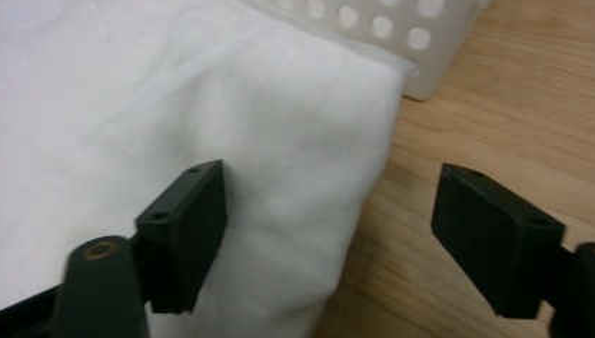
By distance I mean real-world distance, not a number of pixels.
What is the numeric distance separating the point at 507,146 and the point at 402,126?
0.047 metres

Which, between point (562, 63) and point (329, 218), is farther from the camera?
point (562, 63)

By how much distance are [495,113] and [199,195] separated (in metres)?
0.144

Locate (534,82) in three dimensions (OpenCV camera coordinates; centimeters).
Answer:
(11.9, -4.4, 15.5)

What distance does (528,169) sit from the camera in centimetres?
13.6

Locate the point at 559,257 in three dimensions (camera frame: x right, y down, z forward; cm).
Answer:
(5.2, 1.7, 6.1)

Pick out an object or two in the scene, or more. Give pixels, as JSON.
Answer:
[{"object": "cloth", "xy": [175, 119]}]

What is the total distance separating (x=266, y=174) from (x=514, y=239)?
70mm

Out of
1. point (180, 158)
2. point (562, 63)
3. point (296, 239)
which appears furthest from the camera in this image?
point (562, 63)

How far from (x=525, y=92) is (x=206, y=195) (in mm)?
160

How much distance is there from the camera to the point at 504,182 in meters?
0.135

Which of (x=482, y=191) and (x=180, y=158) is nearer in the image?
(x=482, y=191)

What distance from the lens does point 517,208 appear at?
0.067 meters

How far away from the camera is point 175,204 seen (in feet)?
0.250

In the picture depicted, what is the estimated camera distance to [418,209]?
136 millimetres

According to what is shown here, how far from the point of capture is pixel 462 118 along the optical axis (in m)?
0.153

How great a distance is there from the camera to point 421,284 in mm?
123

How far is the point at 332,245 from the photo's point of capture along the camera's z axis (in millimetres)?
93
